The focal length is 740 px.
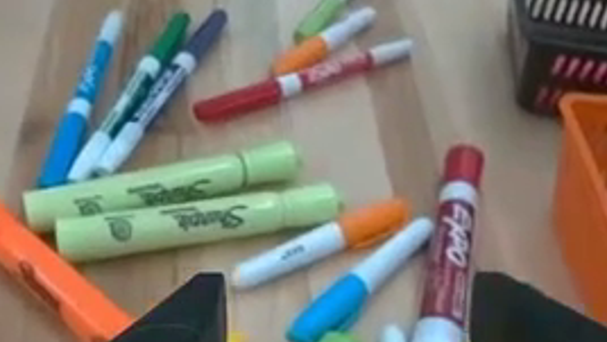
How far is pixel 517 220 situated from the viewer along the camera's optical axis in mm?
339

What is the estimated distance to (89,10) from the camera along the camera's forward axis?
1.376 ft

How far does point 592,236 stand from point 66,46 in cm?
27.8

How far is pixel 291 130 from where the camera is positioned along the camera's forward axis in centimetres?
36.6

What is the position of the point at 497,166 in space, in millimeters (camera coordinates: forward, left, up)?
(364, -94, 2)

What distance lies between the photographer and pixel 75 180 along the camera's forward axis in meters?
0.318

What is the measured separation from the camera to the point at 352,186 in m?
0.343

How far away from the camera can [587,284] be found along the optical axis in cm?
30.1

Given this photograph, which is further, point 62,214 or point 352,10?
point 352,10

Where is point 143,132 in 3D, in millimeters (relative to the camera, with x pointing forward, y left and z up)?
(346, 76, 18)

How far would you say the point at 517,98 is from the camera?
391 millimetres

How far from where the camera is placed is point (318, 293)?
0.981 feet

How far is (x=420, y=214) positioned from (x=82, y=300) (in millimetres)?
153

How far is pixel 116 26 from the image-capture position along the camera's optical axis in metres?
0.399

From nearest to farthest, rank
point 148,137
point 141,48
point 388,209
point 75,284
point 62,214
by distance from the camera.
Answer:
point 75,284
point 62,214
point 388,209
point 148,137
point 141,48

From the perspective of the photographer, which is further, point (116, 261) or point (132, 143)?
point (132, 143)

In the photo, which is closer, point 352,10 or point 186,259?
point 186,259

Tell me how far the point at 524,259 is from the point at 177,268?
14.9 centimetres

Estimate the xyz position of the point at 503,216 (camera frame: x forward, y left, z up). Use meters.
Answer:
(0.341, -0.092, -0.021)

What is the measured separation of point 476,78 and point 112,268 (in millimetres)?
228

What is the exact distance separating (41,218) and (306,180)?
119 millimetres

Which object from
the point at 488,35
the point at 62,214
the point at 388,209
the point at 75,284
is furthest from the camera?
the point at 488,35

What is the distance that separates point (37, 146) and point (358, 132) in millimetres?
155
